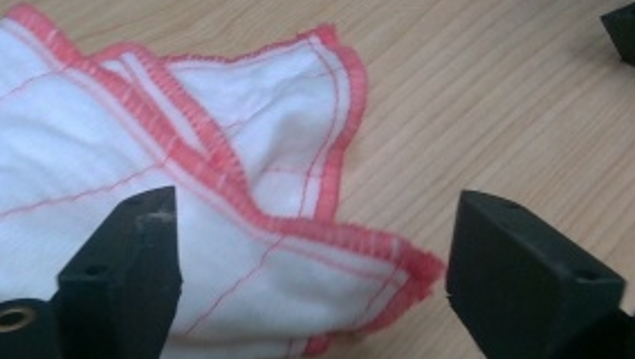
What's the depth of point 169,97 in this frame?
approx. 15.4 cm
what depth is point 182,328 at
approx. 11.7 cm
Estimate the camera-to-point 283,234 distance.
approx. 13.1 cm
